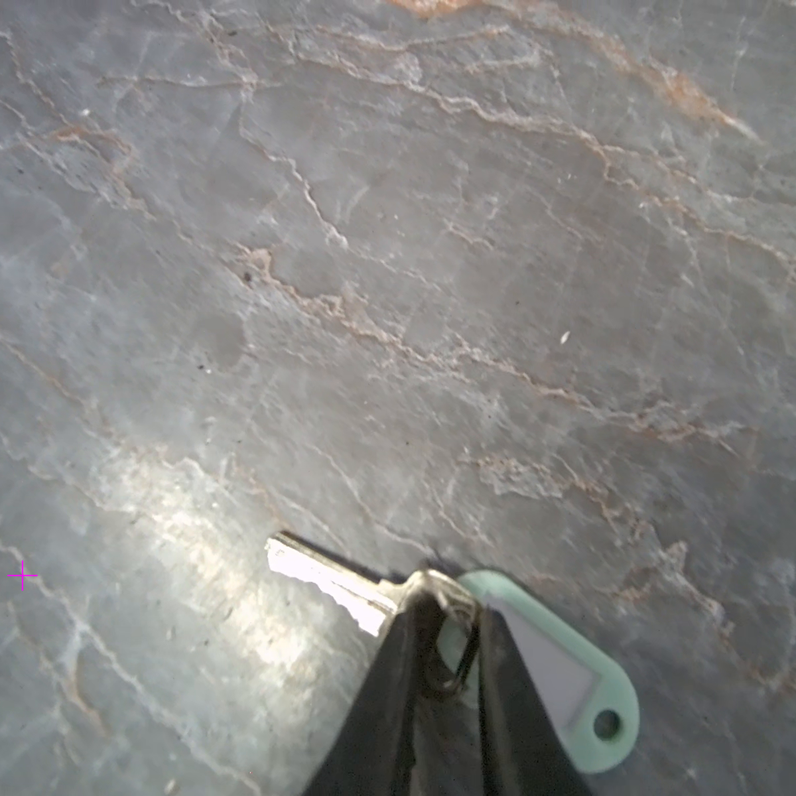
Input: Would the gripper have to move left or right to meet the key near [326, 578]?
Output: left
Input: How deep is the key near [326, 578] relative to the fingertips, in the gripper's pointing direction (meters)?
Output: ~0.012 m
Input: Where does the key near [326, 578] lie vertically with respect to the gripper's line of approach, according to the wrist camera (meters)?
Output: up by 0.003 m
